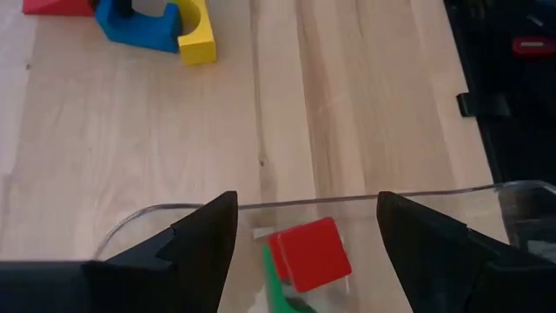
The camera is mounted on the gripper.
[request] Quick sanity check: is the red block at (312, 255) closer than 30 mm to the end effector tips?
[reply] Nope
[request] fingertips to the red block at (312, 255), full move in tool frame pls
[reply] Right: 8 mm, down: 53 mm, forward: 39 mm
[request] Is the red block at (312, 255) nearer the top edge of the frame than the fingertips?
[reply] Nope
